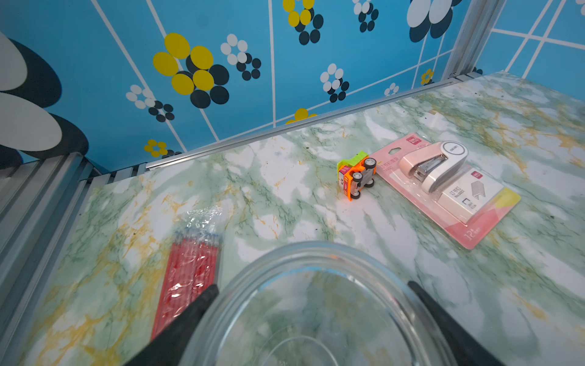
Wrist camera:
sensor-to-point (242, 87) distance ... 329 millimeters
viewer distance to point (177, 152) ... 352 millimeters
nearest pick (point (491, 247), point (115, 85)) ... point (491, 247)
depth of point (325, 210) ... 219 millimeters
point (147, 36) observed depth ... 251 millimeters
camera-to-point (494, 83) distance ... 381 millimeters
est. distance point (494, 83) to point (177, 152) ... 588 millimeters
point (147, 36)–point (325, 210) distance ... 293 millimeters
